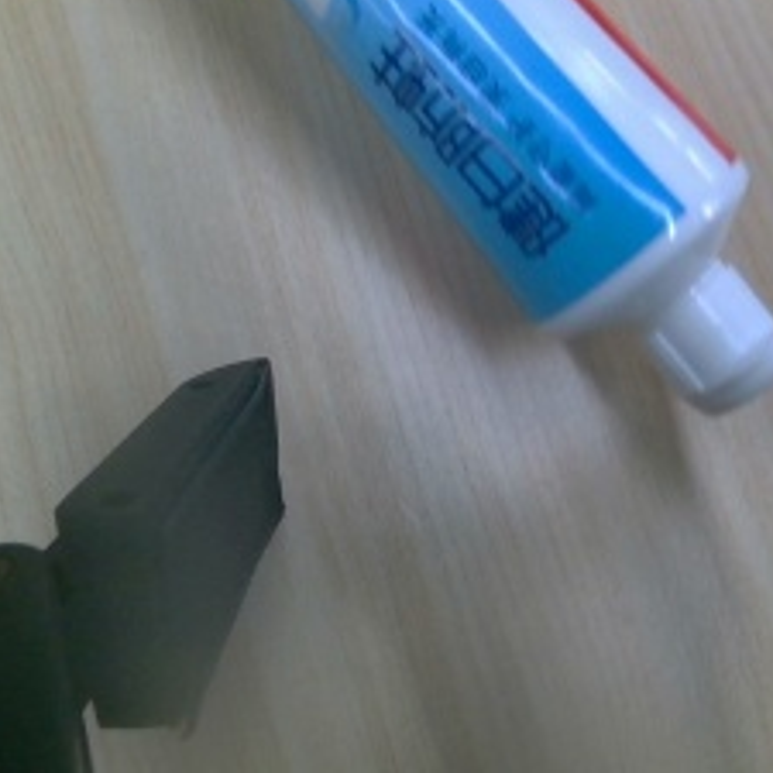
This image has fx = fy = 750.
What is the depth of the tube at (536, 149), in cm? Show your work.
Real size: about 3.1 cm
Edges: (456, 211), (650, 63)
Size in pixels = sqrt((650 - 456)^2 + (211 - 63)^2) = 244 px
Depth = focal length * real size / size in pixels = 750 * 3.1 / 244 = 9.5 cm
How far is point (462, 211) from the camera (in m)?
0.099
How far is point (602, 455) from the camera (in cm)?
12.7
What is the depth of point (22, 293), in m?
0.115
